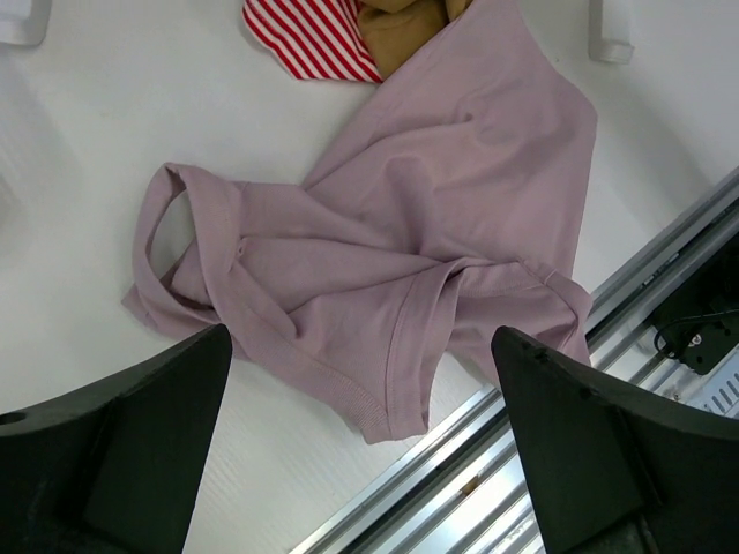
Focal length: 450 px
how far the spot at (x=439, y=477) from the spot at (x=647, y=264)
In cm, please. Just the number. 26.7
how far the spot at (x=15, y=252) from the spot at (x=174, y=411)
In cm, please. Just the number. 30.2
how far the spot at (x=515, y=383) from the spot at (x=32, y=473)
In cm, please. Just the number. 11.3
